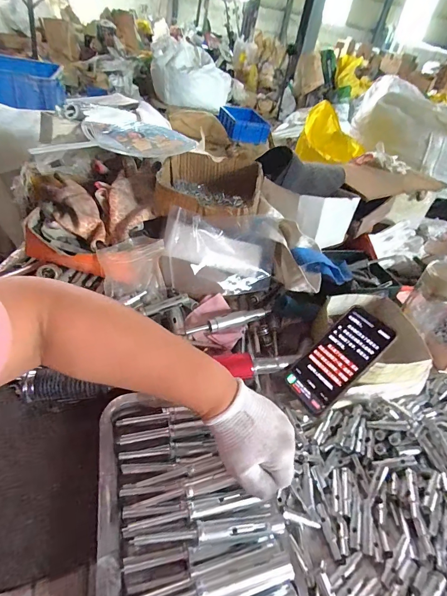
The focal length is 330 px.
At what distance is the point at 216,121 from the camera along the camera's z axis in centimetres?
203.2

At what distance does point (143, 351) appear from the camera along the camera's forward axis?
329mm

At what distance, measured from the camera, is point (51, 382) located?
1.394 feet

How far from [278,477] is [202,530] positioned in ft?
0.28

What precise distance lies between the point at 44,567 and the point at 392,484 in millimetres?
388

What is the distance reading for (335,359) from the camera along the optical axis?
0.47m

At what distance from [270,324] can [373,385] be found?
185 mm

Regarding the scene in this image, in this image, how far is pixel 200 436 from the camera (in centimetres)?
42.5

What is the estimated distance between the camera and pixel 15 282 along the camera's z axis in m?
0.31

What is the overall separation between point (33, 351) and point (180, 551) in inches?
9.29

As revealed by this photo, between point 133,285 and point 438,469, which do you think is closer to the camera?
point 438,469

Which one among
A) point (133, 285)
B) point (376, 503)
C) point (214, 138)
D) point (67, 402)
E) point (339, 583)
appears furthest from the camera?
point (214, 138)

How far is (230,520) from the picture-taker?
0.34 m

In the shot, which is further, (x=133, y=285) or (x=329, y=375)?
(x=133, y=285)

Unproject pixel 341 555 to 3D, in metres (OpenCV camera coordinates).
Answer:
(0.126, 0.273, 0.370)

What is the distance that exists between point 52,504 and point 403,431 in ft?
1.43

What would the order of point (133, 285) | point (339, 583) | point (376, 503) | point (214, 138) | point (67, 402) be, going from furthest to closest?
point (214, 138), point (133, 285), point (67, 402), point (376, 503), point (339, 583)

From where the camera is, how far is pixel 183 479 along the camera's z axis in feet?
1.20

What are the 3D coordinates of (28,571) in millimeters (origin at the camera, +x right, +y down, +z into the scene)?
(-180, 252, 321)

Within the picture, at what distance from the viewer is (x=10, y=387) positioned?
0.45 metres

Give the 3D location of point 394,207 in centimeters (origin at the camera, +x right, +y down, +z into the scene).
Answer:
(42.3, -22.7, 80.3)

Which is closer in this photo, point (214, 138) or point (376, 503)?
point (376, 503)

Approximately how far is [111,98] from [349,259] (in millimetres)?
1358
